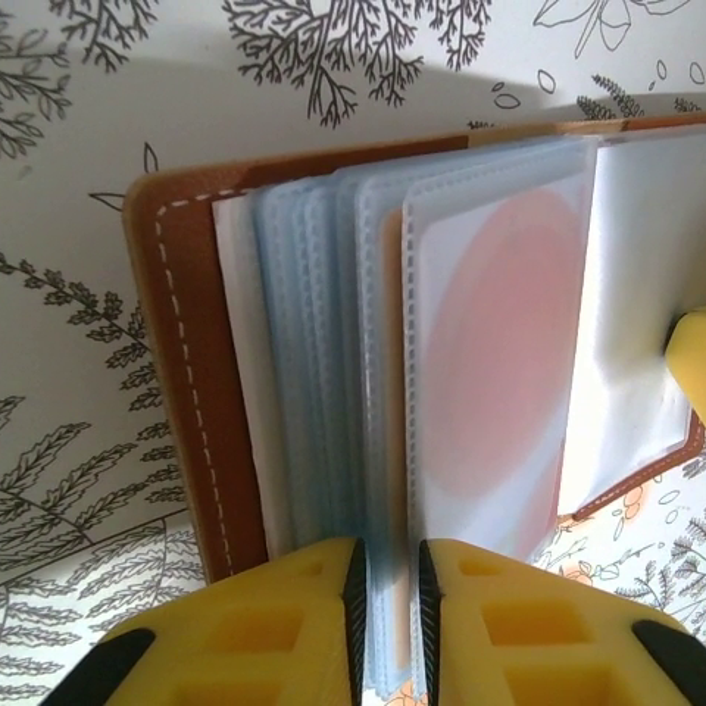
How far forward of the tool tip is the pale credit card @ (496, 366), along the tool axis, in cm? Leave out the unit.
1.8
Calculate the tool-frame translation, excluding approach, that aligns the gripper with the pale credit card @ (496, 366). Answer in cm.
1.7 to the right, then 2.7 up
